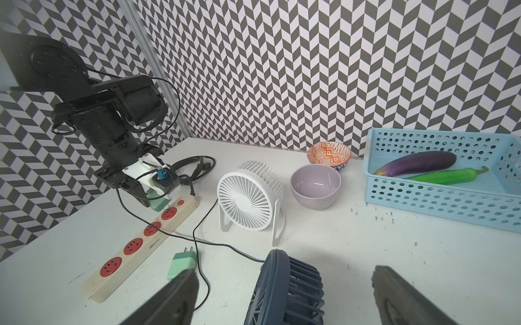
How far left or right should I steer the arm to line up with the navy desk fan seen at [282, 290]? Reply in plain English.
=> Close to 0.8cm right.
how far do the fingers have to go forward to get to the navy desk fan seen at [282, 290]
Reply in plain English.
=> 4.9cm forward.
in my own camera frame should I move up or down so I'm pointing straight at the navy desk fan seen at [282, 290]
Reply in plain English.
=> Go down.
